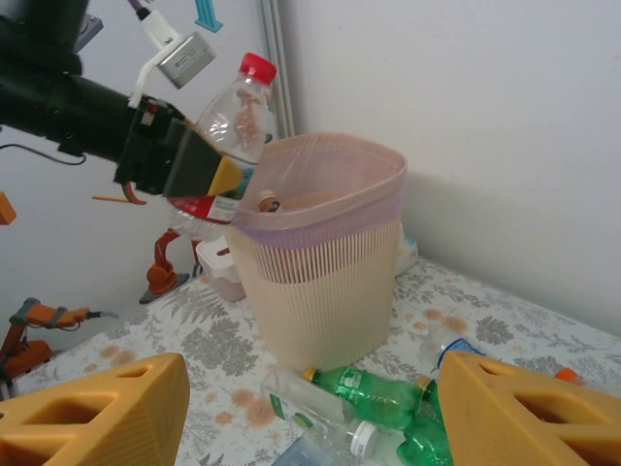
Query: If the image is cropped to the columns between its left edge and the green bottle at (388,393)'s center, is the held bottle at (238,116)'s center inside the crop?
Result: yes
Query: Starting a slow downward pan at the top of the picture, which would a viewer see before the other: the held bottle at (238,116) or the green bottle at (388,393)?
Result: the held bottle
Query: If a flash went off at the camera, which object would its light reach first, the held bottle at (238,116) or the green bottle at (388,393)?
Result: the held bottle
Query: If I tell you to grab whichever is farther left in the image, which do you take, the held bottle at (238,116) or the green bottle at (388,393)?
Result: the held bottle
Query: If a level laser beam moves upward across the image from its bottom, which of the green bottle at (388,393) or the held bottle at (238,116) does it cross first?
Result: the green bottle
